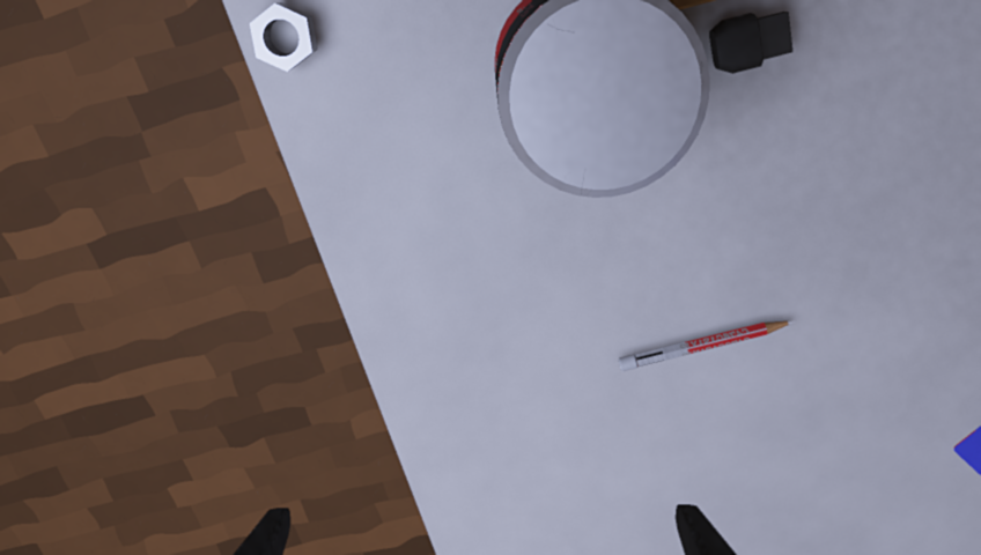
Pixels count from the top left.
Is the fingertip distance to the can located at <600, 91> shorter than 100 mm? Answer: no
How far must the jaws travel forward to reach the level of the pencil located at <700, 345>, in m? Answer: I'd say 0.265 m.
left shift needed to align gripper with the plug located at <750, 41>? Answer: no
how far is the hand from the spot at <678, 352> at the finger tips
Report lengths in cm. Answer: Looks like 30.2 cm.
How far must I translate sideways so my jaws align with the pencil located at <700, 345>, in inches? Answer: Roughly 4.6 in to the right for the pencil located at <700, 345>.
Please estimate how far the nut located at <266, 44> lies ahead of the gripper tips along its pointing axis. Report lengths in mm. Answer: About 262 mm, forward only.
